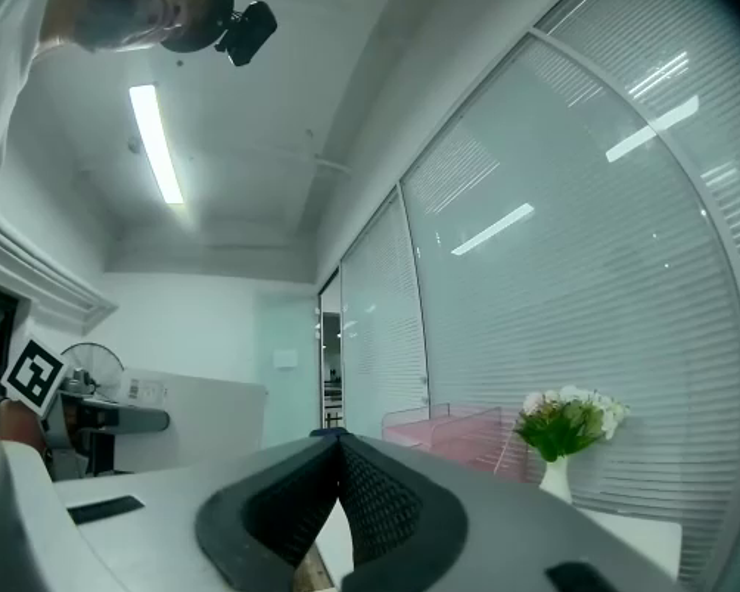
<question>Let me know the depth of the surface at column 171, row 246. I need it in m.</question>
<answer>about 2.46 meters</answer>
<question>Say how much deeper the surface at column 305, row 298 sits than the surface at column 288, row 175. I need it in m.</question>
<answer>about 0.51 meters</answer>
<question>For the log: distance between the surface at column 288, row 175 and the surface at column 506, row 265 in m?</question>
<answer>about 2.69 meters</answer>
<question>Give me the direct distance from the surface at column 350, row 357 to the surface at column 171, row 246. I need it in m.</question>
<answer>about 3.02 meters</answer>
